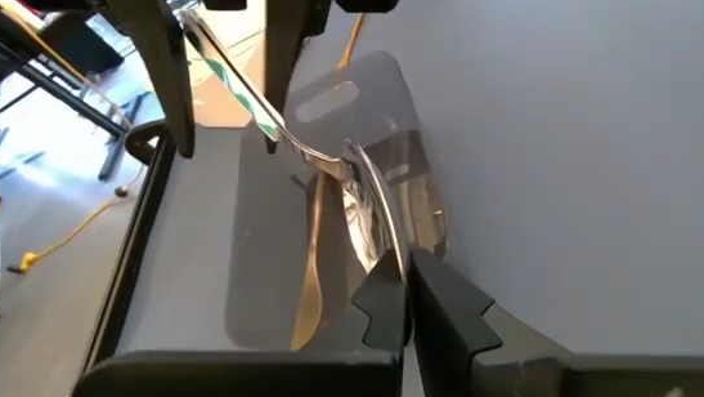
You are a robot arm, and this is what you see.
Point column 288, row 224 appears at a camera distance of 370 mm.
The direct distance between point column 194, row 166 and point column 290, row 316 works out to 265 mm.
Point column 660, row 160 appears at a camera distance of 241 mm.
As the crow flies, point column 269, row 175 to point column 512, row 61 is 247 mm.
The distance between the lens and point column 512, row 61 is 339 mm.
